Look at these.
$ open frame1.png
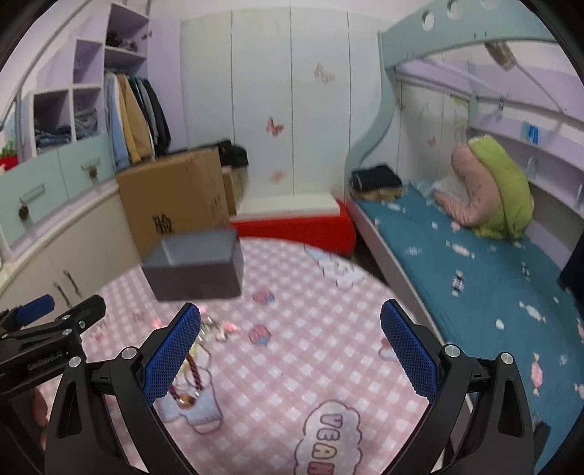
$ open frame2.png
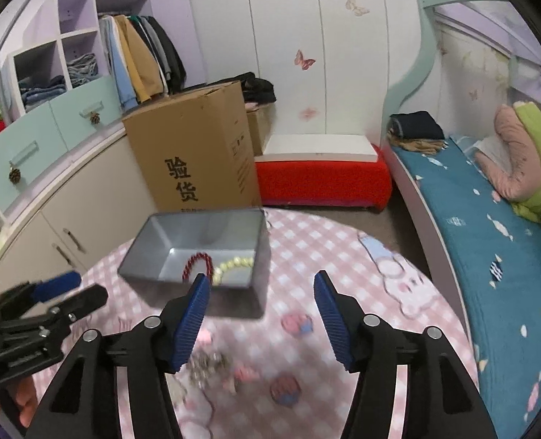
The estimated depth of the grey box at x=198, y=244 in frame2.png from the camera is 28 centimeters.
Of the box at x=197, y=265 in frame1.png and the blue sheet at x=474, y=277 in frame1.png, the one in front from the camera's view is the box.
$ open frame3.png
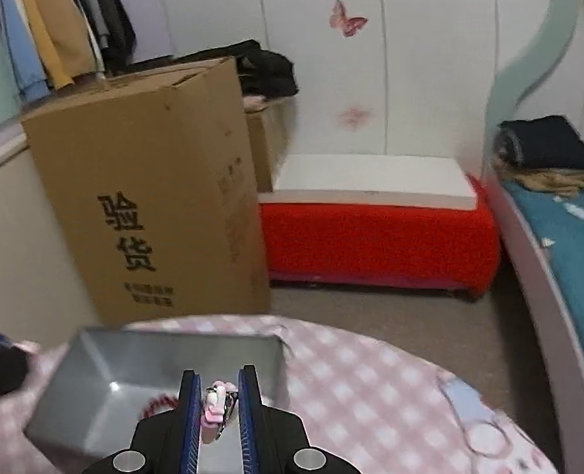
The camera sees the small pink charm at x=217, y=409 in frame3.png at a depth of 11 centimeters.
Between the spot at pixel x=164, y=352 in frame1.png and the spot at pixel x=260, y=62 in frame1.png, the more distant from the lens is the spot at pixel x=260, y=62 in frame1.png.
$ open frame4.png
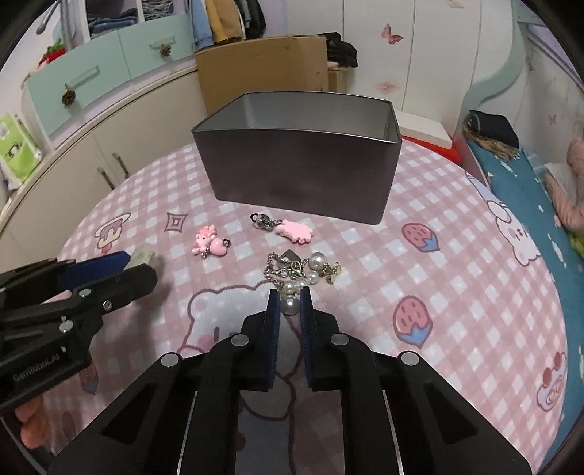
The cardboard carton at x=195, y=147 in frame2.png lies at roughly 77 centimeters from the camera.
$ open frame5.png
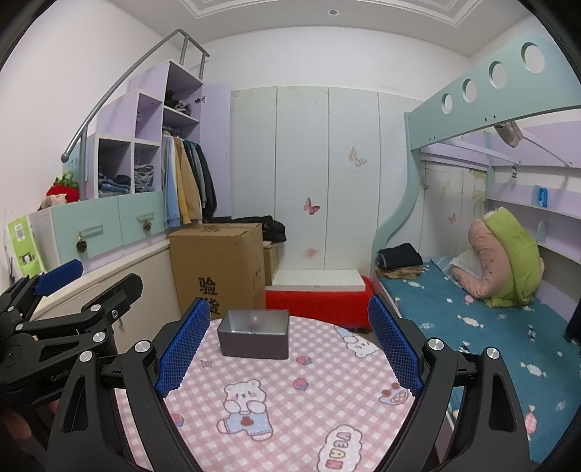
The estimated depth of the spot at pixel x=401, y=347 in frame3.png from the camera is 118 centimeters.
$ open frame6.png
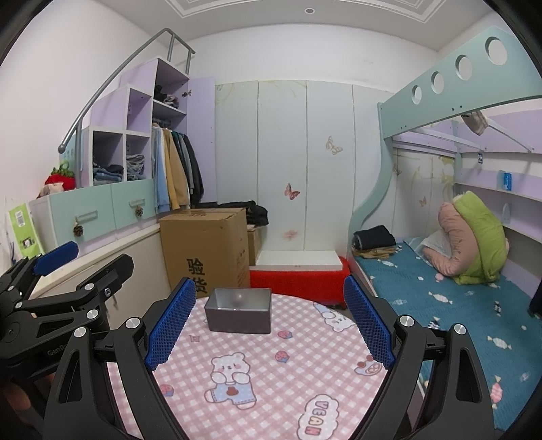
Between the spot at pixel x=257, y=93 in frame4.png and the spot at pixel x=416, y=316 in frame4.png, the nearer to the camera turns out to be the spot at pixel x=416, y=316 in frame4.png.
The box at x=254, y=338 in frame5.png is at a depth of 41 centimeters.
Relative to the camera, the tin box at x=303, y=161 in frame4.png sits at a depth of 13 centimeters.
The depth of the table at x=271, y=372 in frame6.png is 31 centimeters.
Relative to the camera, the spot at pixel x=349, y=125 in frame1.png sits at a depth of 138 centimeters.
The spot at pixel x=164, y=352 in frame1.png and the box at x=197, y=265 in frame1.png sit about 22 centimeters from each other.
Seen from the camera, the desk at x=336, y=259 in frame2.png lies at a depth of 25 centimeters.
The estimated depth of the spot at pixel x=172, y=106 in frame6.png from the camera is 136 centimeters.
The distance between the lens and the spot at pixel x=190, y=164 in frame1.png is 80 centimeters.
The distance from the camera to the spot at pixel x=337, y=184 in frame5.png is 162 centimeters.
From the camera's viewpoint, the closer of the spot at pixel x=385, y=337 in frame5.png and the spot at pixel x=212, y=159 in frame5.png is the spot at pixel x=385, y=337 in frame5.png.
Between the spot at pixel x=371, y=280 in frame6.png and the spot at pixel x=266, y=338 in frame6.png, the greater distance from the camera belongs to the spot at pixel x=371, y=280 in frame6.png.
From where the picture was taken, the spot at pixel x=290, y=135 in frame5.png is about 157 centimeters away.
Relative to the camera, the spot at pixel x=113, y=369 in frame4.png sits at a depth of 10 centimeters.
